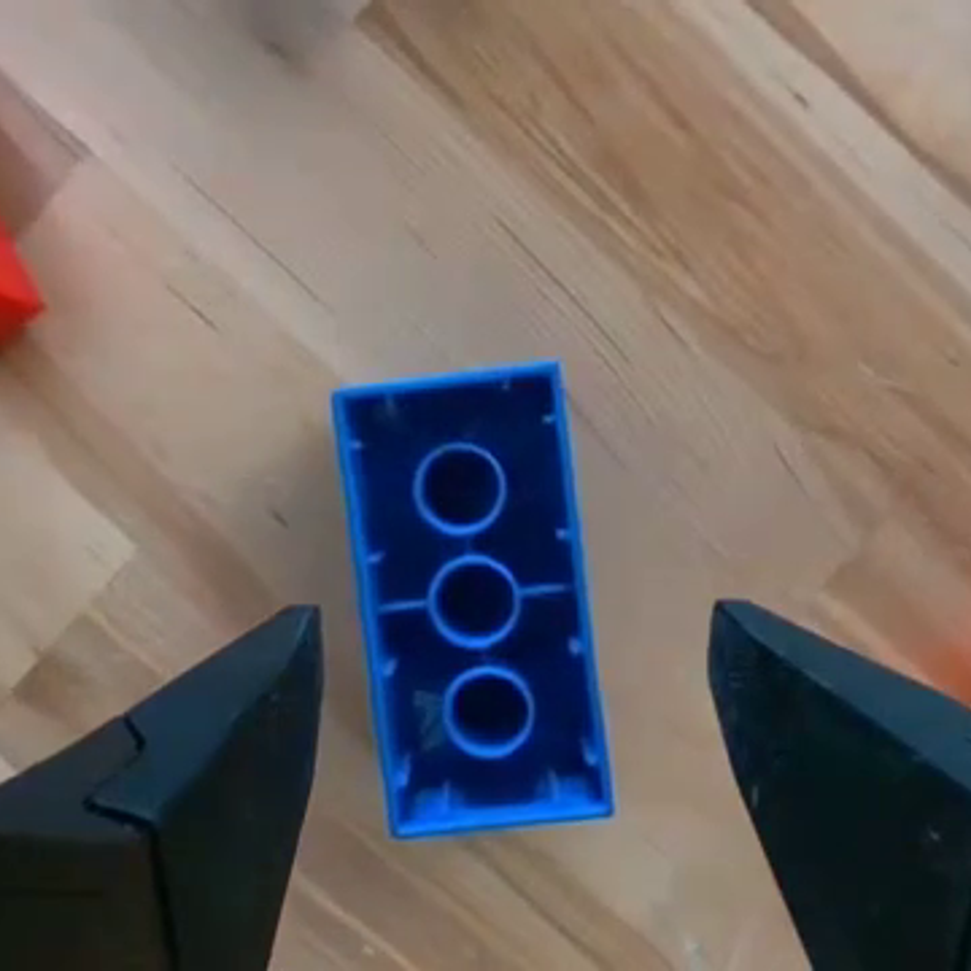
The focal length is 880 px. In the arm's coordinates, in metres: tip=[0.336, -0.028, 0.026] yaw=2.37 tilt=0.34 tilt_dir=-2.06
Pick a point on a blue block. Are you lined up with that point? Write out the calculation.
Blue block: pixel (454, 443)
Where the gripper would land: (530, 618)
Offset right in the picture ≈ -0.011 m
Offset up in the picture ≈ 0.024 m
Picture right, in the arm's axes = (cos(yaw), sin(yaw)) = (cos(2.37), sin(2.37)) = (-0.717, 0.697)
Picture up, in the arm's axes = (-sin(yaw), cos(yaw)) = (-0.697, -0.717)
Move = offset right × picture right + offset up × picture up = -0.011 × (-0.717, 0.697) + 0.024 × (-0.697, -0.717) = (-0.009, -0.025) m
New position = tip + move = (0.336, -0.028) + (-0.009, -0.025) = (0.327, -0.053) m
Length of the move = √((-0.009)² + (-0.025)²) = 0.027 m
Lined up (within 0.02 m)? 0.027 ≥ 0.02, so no
